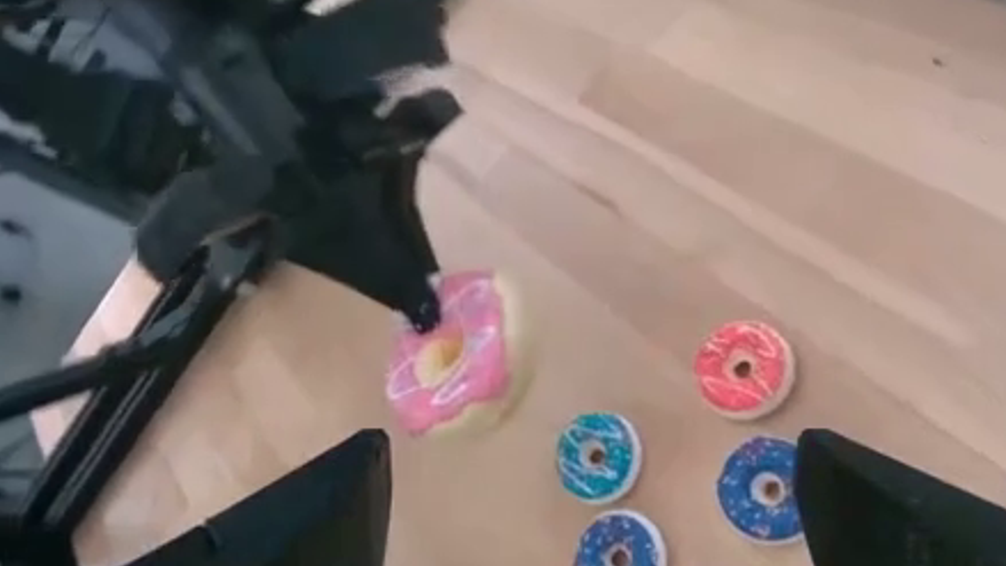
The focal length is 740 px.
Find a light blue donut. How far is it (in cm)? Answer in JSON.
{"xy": [599, 447], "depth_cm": 40.4}
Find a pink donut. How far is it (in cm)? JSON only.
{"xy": [452, 379], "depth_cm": 30.9}
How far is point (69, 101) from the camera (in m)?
0.481
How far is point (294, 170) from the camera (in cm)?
30.1
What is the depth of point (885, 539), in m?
0.083
